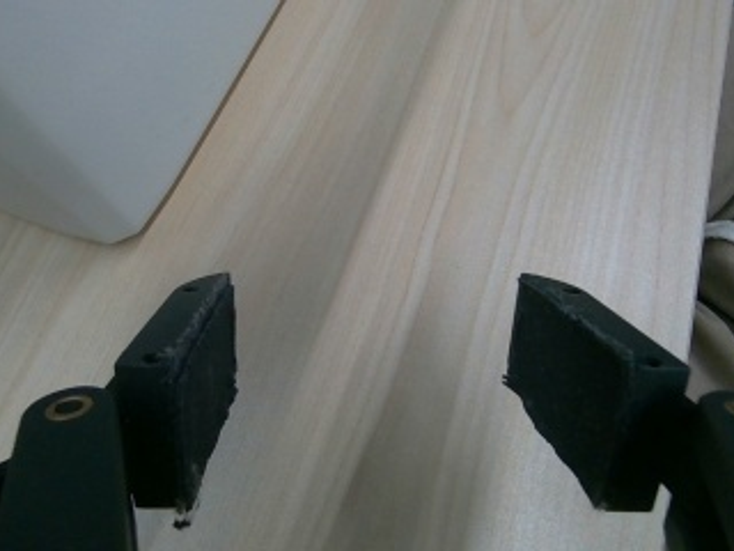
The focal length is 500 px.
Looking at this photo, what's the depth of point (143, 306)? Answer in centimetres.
15.7

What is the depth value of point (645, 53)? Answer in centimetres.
19.3

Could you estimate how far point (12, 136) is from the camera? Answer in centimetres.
10.5

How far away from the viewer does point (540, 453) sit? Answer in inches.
5.6

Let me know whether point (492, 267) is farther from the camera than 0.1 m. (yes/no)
Yes.

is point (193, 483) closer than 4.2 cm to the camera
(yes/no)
No.

